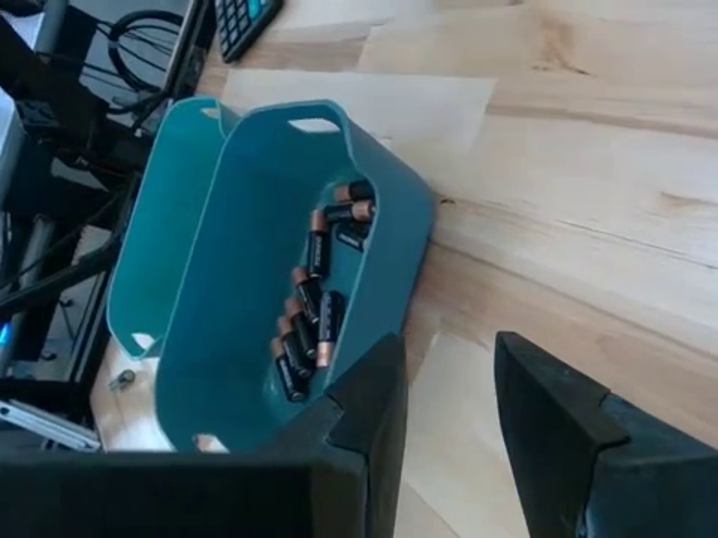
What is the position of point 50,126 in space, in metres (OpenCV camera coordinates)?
(-0.347, -0.161, 0.580)

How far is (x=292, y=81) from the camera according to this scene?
18.17 inches

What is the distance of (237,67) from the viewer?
58.1 centimetres

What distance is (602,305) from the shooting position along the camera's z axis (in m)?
0.192

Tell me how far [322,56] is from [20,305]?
50.5cm

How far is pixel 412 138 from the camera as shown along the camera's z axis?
0.310 meters

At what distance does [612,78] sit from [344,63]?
9.38 inches

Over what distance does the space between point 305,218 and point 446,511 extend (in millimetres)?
212

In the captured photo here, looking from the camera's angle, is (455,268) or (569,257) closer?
(569,257)

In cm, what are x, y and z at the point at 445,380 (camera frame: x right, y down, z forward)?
(4.4, 5.7, 24.6)

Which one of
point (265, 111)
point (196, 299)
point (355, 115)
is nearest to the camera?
point (265, 111)

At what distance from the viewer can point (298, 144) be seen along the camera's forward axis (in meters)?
0.316

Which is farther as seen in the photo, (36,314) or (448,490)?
(36,314)

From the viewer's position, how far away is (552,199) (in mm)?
221

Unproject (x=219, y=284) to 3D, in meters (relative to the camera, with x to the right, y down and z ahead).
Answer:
(-0.092, 0.011, 0.334)

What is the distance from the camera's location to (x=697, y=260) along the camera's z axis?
16.8 centimetres

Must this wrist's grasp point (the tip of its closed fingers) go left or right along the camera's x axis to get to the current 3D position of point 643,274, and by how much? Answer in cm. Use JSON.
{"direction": "right", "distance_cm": 9.2}

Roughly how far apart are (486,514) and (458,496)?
17 mm

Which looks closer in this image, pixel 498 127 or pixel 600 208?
pixel 600 208

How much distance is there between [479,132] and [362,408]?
0.748 feet

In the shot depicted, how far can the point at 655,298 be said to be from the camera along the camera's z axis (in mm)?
176

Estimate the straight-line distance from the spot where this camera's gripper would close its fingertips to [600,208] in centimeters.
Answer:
13.4

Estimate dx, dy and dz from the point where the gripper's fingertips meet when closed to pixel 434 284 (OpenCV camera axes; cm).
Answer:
(2.2, -1.1, 15.9)

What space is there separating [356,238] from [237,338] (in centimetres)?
11.4

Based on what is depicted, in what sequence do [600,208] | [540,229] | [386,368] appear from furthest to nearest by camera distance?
[540,229] → [600,208] → [386,368]

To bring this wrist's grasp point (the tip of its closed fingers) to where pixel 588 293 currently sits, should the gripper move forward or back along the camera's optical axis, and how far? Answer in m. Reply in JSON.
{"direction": "forward", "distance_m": 0.090}

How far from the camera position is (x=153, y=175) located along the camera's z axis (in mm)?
460
